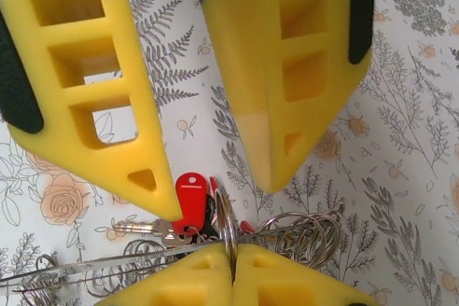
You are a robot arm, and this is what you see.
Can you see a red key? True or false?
True.
